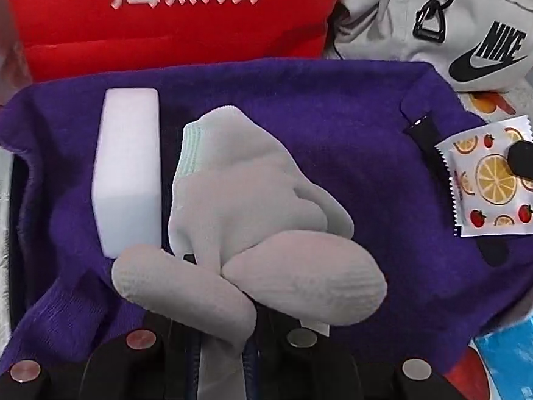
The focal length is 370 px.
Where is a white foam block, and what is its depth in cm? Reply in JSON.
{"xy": [127, 169], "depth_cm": 16.4}
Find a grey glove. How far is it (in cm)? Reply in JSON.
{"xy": [254, 211], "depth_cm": 11.5}
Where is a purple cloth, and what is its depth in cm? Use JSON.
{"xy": [346, 138], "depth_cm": 26.9}
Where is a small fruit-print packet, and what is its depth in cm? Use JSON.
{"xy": [492, 175], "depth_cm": 17.1}
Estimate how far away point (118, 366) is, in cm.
6.9
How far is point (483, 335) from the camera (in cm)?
17.3
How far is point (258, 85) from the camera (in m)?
0.262
